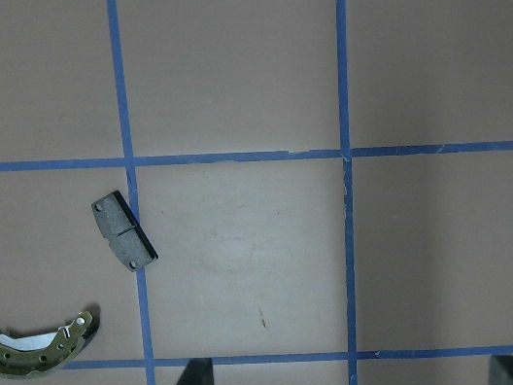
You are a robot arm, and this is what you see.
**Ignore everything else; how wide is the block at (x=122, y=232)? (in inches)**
1.6 in.

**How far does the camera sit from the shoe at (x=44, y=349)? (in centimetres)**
51.3 cm.

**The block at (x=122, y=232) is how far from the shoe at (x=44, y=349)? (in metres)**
0.165 m.

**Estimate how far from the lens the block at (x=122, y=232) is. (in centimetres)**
50.2 cm.

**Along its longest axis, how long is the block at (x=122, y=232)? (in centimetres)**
8.9 cm.

